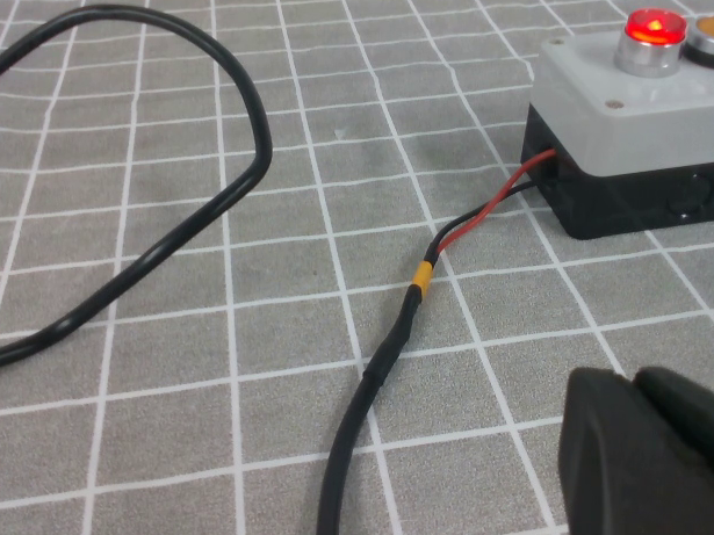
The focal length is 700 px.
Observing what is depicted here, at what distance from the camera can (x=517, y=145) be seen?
0.384 m

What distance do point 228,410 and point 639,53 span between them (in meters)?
0.221

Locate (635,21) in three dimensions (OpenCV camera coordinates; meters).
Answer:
(0.116, -0.103, 0.298)

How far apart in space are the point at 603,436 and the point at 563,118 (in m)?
0.244

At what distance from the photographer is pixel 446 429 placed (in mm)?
252

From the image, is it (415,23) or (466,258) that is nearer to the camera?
(466,258)

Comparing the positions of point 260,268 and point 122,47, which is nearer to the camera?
point 260,268

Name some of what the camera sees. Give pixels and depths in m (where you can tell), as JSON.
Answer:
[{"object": "thick black cable", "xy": [163, 252]}, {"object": "lit button", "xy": [655, 28], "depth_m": 0.294}]

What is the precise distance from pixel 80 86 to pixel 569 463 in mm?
420

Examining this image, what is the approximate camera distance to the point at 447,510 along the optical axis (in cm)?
22.9

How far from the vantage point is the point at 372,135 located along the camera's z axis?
0.395 m

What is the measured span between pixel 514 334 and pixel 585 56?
13.0 cm

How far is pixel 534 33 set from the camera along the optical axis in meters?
0.485

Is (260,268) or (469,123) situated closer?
(260,268)

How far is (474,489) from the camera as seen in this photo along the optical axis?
0.769 feet

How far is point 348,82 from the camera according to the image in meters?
0.439

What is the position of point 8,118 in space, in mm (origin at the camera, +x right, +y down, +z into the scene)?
(-207, -88, 421)

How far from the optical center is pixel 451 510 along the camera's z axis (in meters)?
0.229
